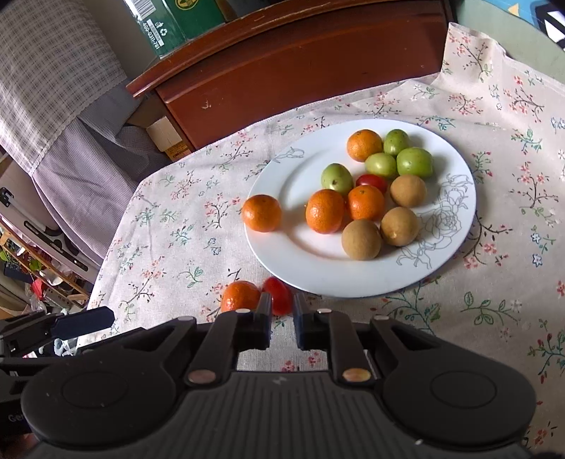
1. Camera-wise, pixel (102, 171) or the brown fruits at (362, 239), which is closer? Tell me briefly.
Looks like the brown fruits at (362, 239).
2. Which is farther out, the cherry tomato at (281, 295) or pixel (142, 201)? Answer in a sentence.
The farther one is pixel (142, 201).
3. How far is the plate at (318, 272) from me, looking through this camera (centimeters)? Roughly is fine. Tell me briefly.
Maybe 18 centimeters.
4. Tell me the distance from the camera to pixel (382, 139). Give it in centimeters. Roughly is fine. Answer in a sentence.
Pixel (382, 139) sits about 24 centimeters away.
